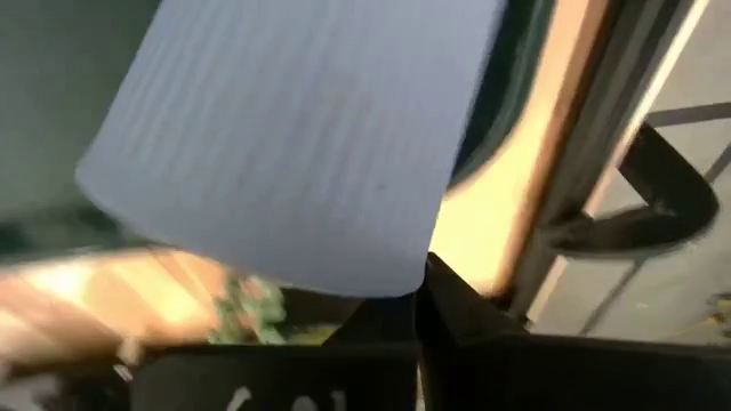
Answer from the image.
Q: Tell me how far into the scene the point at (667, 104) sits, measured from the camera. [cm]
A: 121.9 cm
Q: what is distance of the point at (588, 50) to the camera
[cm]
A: 16.5 cm
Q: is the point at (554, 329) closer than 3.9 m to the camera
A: Yes
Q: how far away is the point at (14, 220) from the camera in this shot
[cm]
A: 19.1 cm
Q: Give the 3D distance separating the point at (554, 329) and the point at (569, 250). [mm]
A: 2812 mm
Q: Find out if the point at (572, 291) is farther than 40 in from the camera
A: Yes
